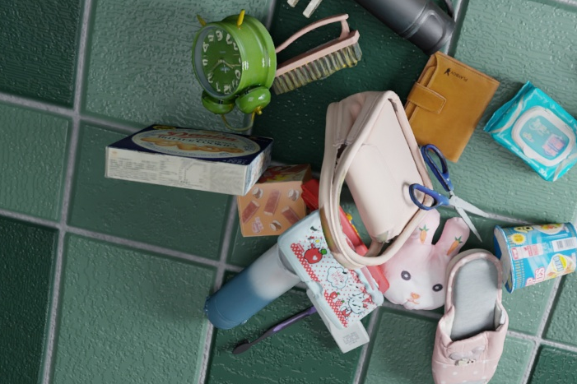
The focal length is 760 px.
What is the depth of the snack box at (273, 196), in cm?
107.6
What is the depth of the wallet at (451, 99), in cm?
105.8
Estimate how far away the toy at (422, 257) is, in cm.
111.6
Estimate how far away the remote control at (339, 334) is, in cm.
116.0
